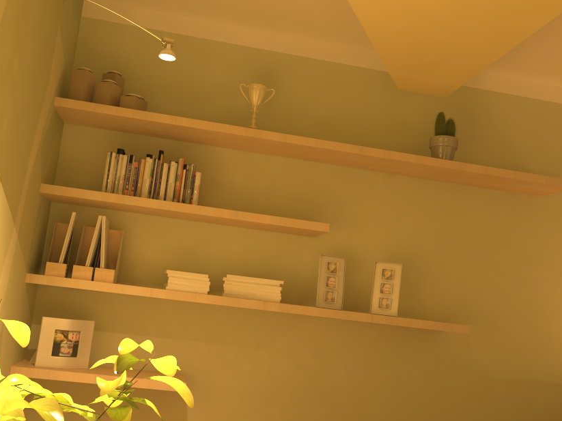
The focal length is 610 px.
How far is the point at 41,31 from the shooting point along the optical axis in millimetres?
2321

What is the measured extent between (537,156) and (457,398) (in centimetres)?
143

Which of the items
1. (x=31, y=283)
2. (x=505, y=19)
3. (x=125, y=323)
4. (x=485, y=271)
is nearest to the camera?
(x=505, y=19)

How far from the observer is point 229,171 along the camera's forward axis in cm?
313

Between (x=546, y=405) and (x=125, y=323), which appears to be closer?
(x=125, y=323)

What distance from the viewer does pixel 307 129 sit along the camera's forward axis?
324cm

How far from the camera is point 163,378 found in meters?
0.88

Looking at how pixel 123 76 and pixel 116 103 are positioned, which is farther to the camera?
pixel 123 76

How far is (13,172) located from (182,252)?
1.04 m

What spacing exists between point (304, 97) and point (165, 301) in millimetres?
1300

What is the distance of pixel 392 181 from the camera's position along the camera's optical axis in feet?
10.8

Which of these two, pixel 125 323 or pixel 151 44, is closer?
pixel 125 323

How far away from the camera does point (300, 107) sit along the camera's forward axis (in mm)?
3253

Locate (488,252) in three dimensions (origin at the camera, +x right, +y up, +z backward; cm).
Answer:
(114, -23, -336)

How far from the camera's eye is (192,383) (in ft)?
9.71

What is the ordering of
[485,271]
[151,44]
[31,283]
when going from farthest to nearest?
[485,271]
[151,44]
[31,283]

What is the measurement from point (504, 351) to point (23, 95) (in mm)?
2696

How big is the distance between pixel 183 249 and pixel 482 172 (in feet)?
5.09

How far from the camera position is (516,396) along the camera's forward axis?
3289 millimetres

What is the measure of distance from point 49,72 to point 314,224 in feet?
4.42

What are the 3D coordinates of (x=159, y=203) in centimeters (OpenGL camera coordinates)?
(-55, 3, -274)

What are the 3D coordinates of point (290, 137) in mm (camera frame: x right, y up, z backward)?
(45, 348, -2905)

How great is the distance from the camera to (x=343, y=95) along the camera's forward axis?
3.31 metres
